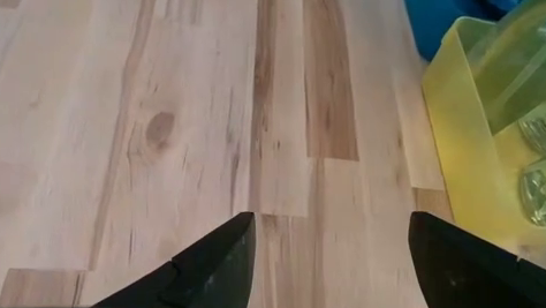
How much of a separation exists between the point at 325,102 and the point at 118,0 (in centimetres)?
19.4

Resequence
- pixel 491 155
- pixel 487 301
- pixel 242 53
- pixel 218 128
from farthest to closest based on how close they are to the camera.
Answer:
pixel 242 53 → pixel 218 128 → pixel 491 155 → pixel 487 301

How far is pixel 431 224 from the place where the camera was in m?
0.09

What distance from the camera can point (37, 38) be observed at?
292mm

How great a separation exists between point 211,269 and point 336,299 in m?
0.20

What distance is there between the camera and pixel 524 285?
0.198 feet

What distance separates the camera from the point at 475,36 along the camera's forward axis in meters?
0.31

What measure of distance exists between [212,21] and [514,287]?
0.32 metres

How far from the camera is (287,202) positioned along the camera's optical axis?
27.1 cm

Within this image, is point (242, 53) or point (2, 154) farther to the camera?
point (242, 53)

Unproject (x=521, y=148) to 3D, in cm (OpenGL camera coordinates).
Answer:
(24.2, 0.6, -34.3)

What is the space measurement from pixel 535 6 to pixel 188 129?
0.882 feet

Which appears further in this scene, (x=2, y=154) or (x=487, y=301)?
(x=2, y=154)

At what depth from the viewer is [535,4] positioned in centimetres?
25.6

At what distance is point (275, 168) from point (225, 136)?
0.149ft

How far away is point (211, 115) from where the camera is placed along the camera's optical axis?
292 millimetres

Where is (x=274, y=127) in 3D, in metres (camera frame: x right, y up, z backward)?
(0.002, 0.021, -0.298)

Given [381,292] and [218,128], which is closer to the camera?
[381,292]

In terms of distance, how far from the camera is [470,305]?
72 millimetres

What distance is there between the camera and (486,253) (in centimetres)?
7.3

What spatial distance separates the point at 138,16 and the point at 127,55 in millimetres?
43

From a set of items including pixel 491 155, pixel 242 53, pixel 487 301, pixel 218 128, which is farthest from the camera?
pixel 242 53

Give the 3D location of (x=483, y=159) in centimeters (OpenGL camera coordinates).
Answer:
(15.0, -0.4, -25.5)
